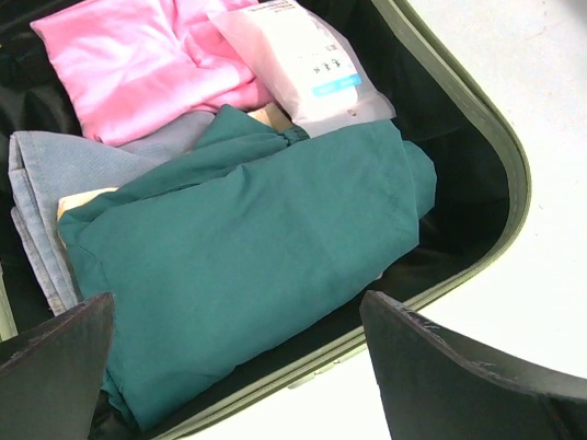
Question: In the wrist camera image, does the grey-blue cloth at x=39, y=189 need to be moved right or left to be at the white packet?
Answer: right

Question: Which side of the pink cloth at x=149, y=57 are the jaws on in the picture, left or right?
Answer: right

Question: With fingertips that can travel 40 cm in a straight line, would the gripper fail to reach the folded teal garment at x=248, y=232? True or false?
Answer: False.

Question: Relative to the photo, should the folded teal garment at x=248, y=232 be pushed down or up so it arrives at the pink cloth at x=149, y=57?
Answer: up

